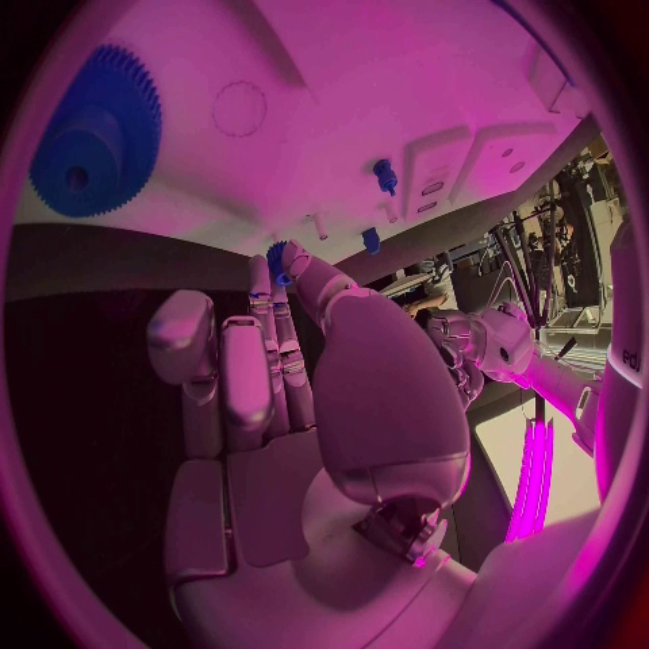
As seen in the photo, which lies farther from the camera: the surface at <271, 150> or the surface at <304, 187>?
the surface at <304, 187>
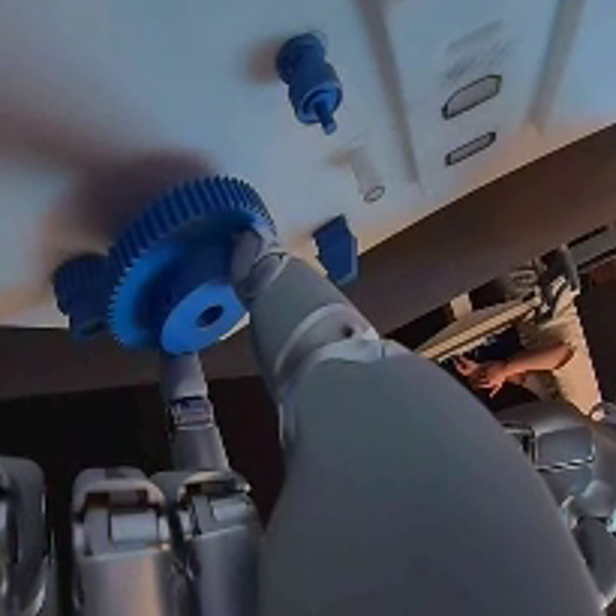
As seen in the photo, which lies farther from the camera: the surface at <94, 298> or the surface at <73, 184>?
the surface at <94, 298>
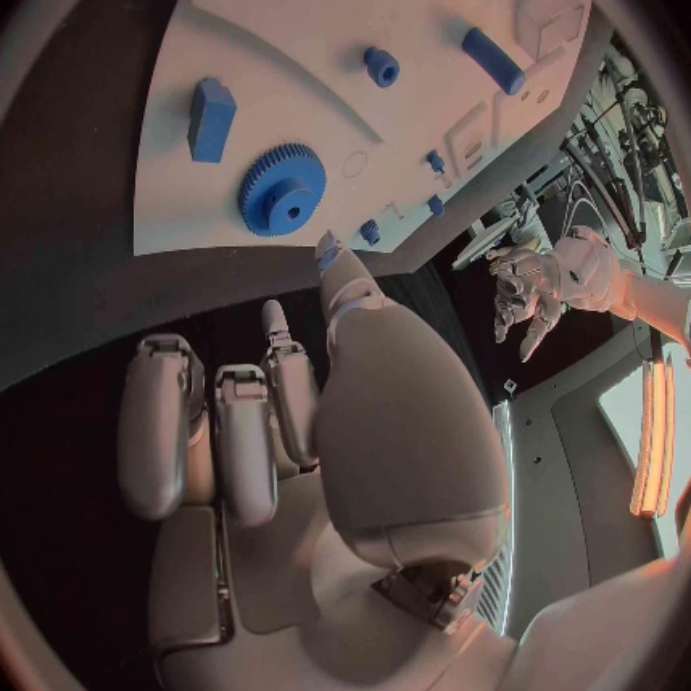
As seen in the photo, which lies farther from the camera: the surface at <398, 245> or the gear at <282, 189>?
the surface at <398, 245>
